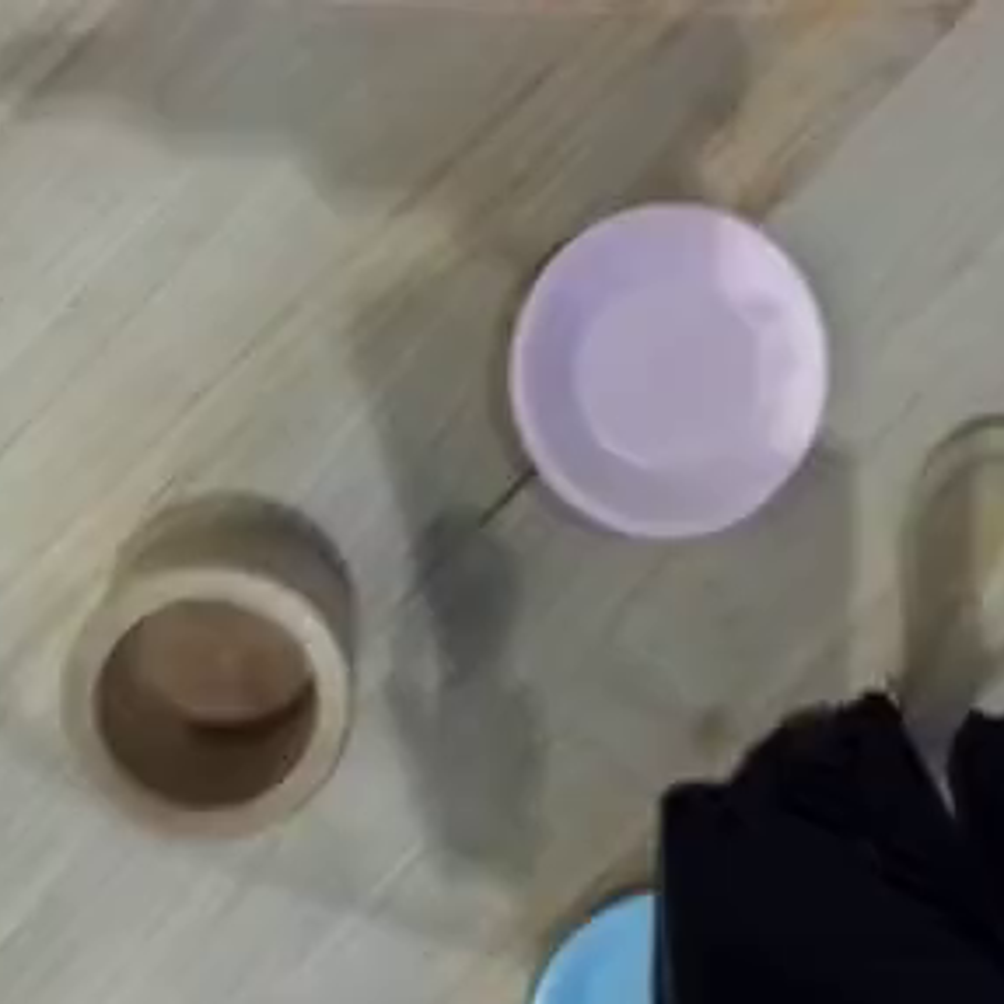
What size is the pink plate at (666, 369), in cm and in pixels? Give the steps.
True span ≈ 7.9 cm
Opposite edges: (669, 204), (669, 536)
Span in the image = 536 - 204 = 332 px
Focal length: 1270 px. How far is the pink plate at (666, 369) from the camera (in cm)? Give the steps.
Depth = focal length · true span / span in the image = 1270 · 7.9 / 332 = 30.2 cm
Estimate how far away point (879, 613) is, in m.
0.349
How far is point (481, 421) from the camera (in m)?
0.317
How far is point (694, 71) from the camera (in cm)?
30.9
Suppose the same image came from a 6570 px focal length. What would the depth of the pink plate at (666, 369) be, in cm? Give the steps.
Depth = focal length · true span / span in the image = 6570 · 7.9 / 332 = 156.3 cm
